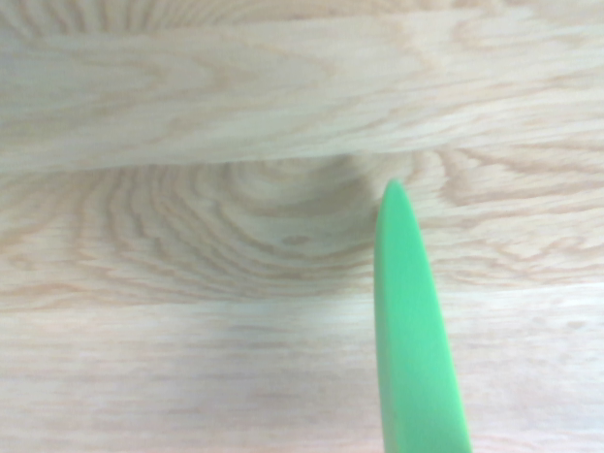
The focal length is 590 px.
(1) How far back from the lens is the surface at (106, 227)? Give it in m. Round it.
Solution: 0.23 m
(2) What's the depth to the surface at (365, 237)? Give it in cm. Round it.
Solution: 22 cm
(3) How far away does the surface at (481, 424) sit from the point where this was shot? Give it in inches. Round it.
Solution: 9 in
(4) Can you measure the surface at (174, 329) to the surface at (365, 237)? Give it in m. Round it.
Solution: 0.08 m
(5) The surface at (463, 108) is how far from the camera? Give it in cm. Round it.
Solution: 22 cm
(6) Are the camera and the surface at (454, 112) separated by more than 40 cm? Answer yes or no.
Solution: No
